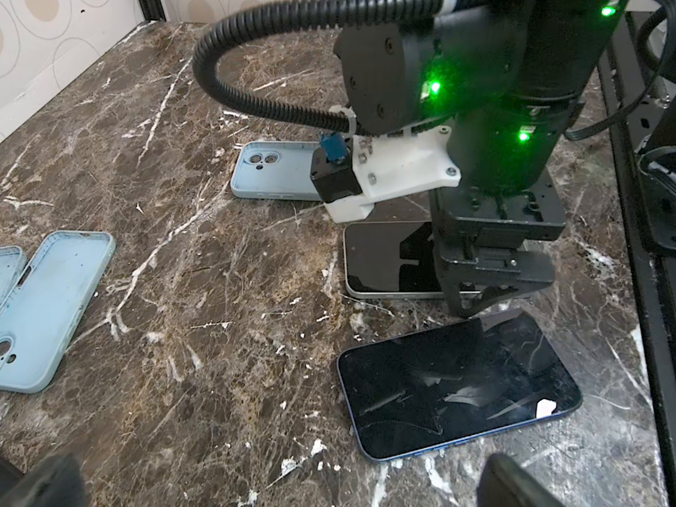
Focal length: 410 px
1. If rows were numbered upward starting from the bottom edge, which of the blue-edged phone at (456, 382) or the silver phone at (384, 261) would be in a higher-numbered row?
the silver phone
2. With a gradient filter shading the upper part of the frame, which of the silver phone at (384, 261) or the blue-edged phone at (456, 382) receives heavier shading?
the silver phone
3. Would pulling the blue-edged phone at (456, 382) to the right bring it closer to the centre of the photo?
no
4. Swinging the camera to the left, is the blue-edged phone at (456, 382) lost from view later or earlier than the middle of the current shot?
earlier
